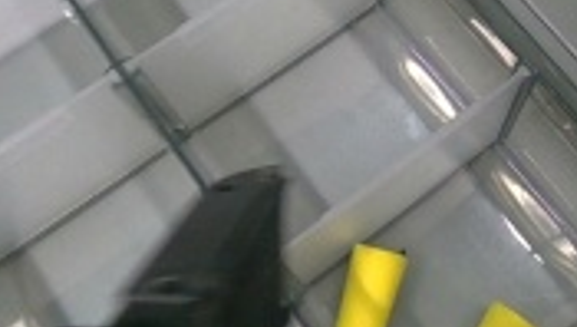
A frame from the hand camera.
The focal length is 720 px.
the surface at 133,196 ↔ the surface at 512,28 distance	3.9 inches.
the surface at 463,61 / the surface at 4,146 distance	4.2 inches.
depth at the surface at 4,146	5.7 inches.
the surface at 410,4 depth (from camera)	7.2 inches.
